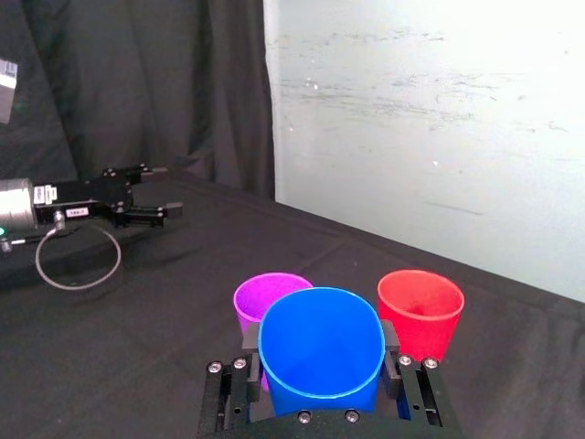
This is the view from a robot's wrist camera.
* **purple cup pixel:** (260, 296)
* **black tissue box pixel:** not in view
* **spatial distance the surface at (500, 181) to the red cup @ (420, 307):** 475 millimetres
* **the surface at (10, 322) vs the surface at (313, 302) nearer camera:** the surface at (313, 302)
* **depth to the blue cup:** 189 millimetres
